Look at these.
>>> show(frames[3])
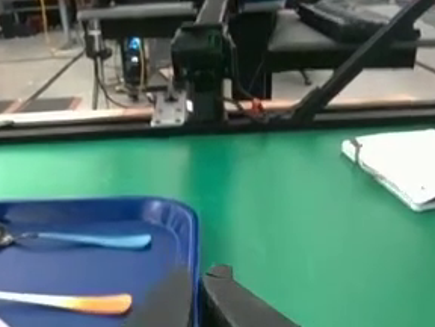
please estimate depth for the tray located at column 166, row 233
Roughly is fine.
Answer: roughly 430 mm
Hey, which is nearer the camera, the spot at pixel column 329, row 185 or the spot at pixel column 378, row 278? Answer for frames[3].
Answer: the spot at pixel column 378, row 278
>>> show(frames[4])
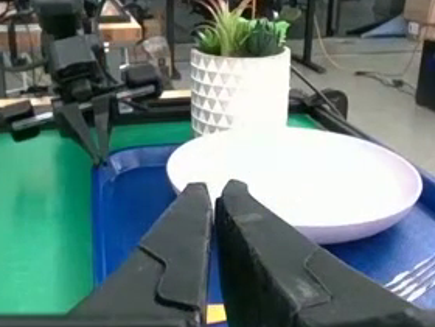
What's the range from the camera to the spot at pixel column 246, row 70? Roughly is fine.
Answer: roughly 610 mm
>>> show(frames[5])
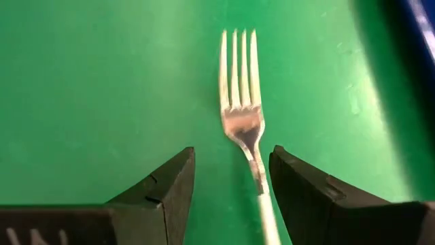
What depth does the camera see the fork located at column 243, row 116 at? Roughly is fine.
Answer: roughly 132 mm
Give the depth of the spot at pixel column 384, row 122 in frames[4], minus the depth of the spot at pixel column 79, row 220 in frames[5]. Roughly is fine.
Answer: 3313 mm
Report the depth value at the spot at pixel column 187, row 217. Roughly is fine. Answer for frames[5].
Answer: roughly 86 mm
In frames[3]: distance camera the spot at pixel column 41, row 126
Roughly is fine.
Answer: roughly 672 mm
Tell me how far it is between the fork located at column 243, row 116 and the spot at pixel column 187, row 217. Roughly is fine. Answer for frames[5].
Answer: roughly 67 mm
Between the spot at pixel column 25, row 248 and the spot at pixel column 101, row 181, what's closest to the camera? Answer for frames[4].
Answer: the spot at pixel column 25, row 248
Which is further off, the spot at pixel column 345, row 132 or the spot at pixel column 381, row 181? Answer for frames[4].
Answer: the spot at pixel column 345, row 132
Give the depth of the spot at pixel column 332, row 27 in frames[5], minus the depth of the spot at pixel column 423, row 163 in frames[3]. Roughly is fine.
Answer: -347 mm
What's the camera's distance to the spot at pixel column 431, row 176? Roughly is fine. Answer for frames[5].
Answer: roughly 139 mm
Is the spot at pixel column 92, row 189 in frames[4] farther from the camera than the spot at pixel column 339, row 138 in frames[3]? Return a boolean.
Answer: false
